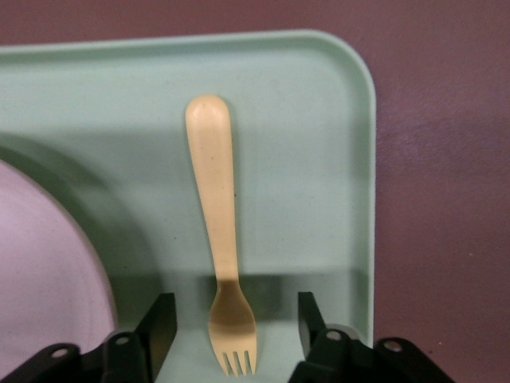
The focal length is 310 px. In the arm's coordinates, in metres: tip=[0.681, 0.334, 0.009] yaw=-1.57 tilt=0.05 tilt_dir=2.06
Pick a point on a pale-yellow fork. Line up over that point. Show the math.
Pale-yellow fork: at (217, 215)
Where the gripper would land: (236, 304)
Offset right in the image ≈ -0.009 m
Offset up in the image ≈ 0.049 m
Image right, in the arm's axes = (cos(yaw), sin(yaw)) = (cos(-1.57), sin(-1.57)) = (0.001, -1.000)
Image up, in the arm's axes = (-sin(yaw), cos(yaw)) = (1.000, 0.001)
Move = offset right × image right + offset up × image up = -0.009 × (0.001, -1.000) + 0.049 × (1.000, 0.001) = (0.049, 0.009) m
Goal = tip + move = (0.681, 0.334) + (0.049, 0.009) = (0.730, 0.343) m
Length of the move = √(0.049² + 0.009²) = 0.050 m
Already lined up (within 0.02 m)? 0.050 ≥ 0.02, so no
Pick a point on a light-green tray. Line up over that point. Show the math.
Light-green tray: at (319, 159)
Where the gripper would land: (236, 304)
Offset right in the image ≈ 0.043 m
Offset up in the image ≈ 0.076 m
Image right, in the arm's axes = (cos(yaw), sin(yaw)) = (cos(-1.57), sin(-1.57)) = (0.001, -1.000)
Image up, in the arm's axes = (-sin(yaw), cos(yaw)) = (1.000, 0.001)
Move = offset right × image right + offset up × image up = 0.043 × (0.001, -1.000) + 0.076 × (1.000, 0.001) = (0.076, -0.043) m
Goal = tip + move = (0.681, 0.334) + (0.076, -0.043) = (0.757, 0.291) m
Length of the move = √(0.076² + (-0.043)²) = 0.087 m
Already lined up (within 0.02 m)? 0.087 ≥ 0.02, so no
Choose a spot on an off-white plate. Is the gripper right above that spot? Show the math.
Off-white plate: at (39, 271)
Where the gripper would land: (236, 304)
Offset right in the image ≈ -0.109 m
Offset up in the image ≈ 0.017 m
Image right, in the arm's axes = (cos(yaw), sin(yaw)) = (cos(-1.57), sin(-1.57)) = (0.001, -1.000)
Image up, in the arm's axes = (-sin(yaw), cos(yaw)) = (1.000, 0.001)
Move = offset right × image right + offset up × image up = -0.109 × (0.001, -1.000) + 0.017 × (1.000, 0.001) = (0.017, 0.109) m
Goal = tip + move = (0.681, 0.334) + (0.017, 0.109) = (0.698, 0.443) m
Length of the move = √(0.017² + 0.109²) = 0.110 m
Lined up (within 0.02 m)? 0.110 ≥ 0.02, so no
